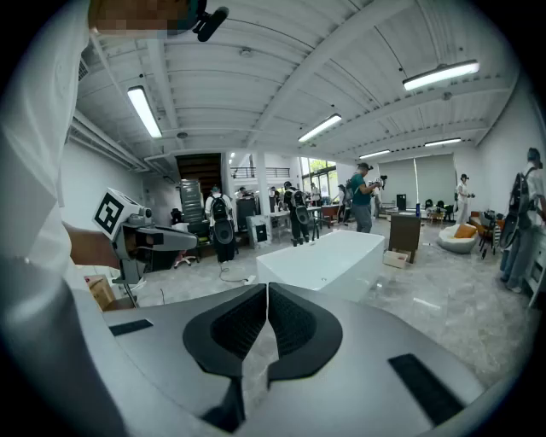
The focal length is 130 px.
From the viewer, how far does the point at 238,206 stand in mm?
3559

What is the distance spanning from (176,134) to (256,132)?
70.27 inches

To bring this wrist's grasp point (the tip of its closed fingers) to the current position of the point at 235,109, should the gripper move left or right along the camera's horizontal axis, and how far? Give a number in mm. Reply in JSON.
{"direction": "left", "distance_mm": 679}

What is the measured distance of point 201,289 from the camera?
160.2 cm

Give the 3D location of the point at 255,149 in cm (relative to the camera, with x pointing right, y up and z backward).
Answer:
(-47.1, 193.9, -335.5)

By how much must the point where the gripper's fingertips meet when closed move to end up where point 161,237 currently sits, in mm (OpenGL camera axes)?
(-180, 21, -71)

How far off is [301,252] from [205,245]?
7.642ft

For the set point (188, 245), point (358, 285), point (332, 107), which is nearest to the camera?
point (188, 245)

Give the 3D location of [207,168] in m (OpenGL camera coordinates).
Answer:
(-1.910, 1.485, -3.444)

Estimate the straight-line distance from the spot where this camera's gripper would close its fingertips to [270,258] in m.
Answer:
1.223

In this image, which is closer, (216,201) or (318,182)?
(216,201)

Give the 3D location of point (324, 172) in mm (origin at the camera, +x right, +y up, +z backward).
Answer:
(2321, 2034, -5303)

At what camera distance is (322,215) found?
15.848 feet

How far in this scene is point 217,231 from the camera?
7.278 ft

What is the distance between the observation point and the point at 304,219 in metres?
3.088

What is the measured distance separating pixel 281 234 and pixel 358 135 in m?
3.938

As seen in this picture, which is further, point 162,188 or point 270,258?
point 162,188

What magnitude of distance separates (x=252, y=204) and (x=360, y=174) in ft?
9.023

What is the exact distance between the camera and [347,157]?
4557mm

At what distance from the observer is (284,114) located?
2248mm

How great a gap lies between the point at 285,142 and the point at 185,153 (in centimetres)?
279.4

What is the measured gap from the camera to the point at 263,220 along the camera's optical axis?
3.177m

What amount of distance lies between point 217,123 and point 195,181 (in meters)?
1.502

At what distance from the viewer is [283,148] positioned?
3745 millimetres

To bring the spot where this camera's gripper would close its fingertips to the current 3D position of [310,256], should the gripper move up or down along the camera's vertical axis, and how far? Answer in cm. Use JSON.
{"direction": "down", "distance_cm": 32.1}

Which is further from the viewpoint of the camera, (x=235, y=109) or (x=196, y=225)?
(x=196, y=225)

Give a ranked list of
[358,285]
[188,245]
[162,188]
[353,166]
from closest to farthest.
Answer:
[188,245]
[358,285]
[162,188]
[353,166]
